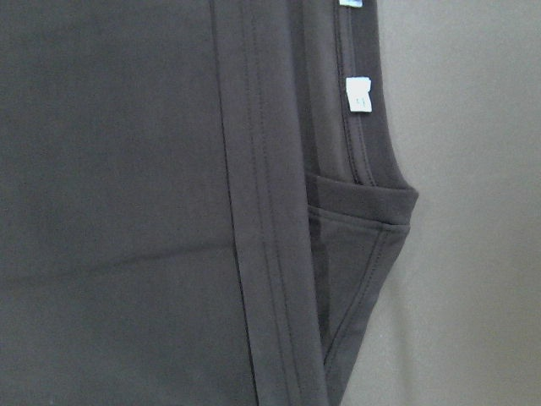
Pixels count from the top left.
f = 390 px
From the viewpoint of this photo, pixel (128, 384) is 19 cm away.
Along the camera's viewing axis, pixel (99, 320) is 19 cm out.
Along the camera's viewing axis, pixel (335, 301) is 20 cm out.
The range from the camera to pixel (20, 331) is 19 cm.
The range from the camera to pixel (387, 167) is 20 cm.
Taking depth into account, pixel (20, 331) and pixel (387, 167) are 20 cm apart.
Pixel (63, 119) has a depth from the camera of 20 cm.
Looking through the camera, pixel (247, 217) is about 20 cm away.
